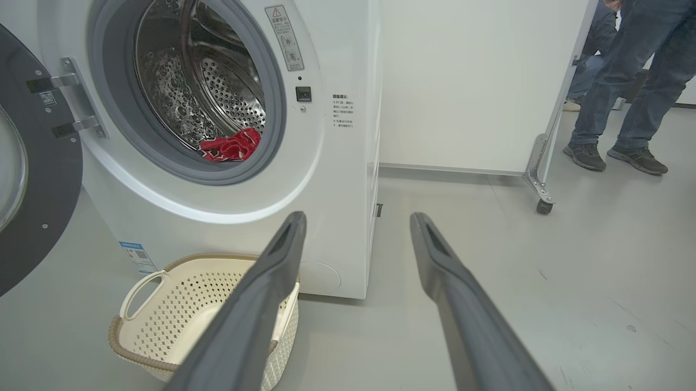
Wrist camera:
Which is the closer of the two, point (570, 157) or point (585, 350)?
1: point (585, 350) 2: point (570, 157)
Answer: 1
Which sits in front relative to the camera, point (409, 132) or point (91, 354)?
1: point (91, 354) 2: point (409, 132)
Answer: 1
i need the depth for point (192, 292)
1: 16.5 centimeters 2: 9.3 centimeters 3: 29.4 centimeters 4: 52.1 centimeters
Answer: 4
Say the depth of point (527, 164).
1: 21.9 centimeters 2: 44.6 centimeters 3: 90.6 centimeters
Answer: 3
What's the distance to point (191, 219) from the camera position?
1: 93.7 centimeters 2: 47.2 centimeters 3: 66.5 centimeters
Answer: 2
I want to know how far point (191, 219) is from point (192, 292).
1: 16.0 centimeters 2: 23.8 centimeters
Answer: 1
